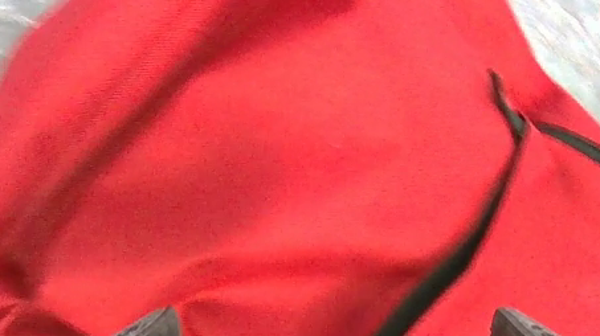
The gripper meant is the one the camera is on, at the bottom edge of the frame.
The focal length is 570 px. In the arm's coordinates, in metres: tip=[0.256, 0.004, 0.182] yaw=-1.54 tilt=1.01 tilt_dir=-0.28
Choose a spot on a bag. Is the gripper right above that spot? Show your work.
Bag: at (257, 162)
Where the gripper would land: (229, 307)
Offset right in the image ≈ 0.009 m
Offset up in the image ≈ 0.061 m
Image right, in the arm's axes = (cos(yaw), sin(yaw)) = (cos(-1.54), sin(-1.54)) = (0.031, -1.000)
Image up, in the arm's axes = (-sin(yaw), cos(yaw)) = (1.000, 0.031)
Move = offset right * image right + offset up * image up = 0.009 * (0.031, -1.000) + 0.061 * (1.000, 0.031) = (0.061, -0.007) m
New position = tip + move = (0.256, 0.004) + (0.061, -0.007) = (0.317, -0.003) m
Distance to move = sqrt(0.061^2 + (-0.007)^2) = 0.061 m
Lined up (within 0.02 m)? 0.061 >= 0.02, so no
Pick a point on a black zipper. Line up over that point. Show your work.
Black zipper: at (584, 146)
Where the gripper would land: (229, 307)
Offset right in the image ≈ 0.221 m
Offset up in the image ≈ 0.091 m
Image right, in the arm's axes = (cos(yaw), sin(yaw)) = (cos(-1.54), sin(-1.54)) = (0.031, -1.000)
Image up, in the arm's axes = (-sin(yaw), cos(yaw)) = (1.000, 0.031)
Move = offset right * image right + offset up * image up = 0.221 * (0.031, -1.000) + 0.091 * (1.000, 0.031) = (0.098, -0.218) m
New position = tip + move = (0.256, 0.004) + (0.098, -0.218) = (0.354, -0.214) m
Distance to move = sqrt(0.098^2 + (-0.218)^2) = 0.239 m
Lined up before moving (within 0.02 m)? 0.239 >= 0.02, so no
